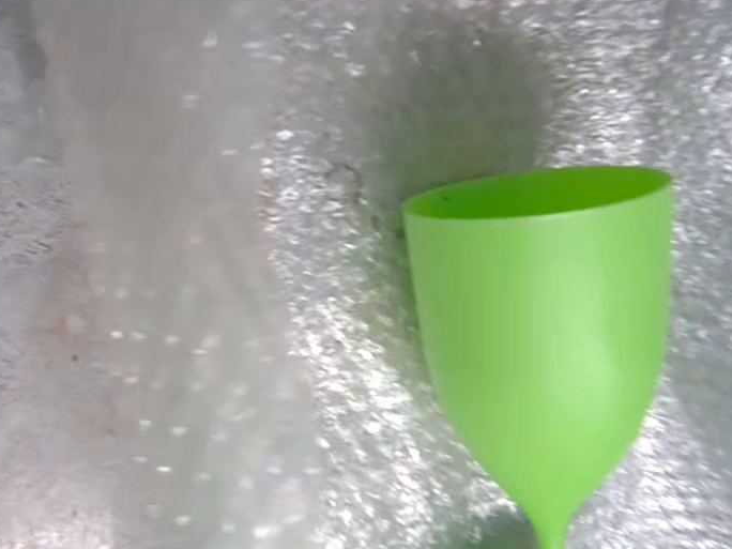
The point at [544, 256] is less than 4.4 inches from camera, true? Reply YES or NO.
NO
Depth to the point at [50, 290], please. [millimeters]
~216 millimeters
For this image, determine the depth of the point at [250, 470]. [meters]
~0.253 meters
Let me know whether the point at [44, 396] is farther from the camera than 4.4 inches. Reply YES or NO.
YES
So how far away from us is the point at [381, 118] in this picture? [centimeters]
~25.6 centimeters
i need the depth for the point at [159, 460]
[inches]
~9.4 inches
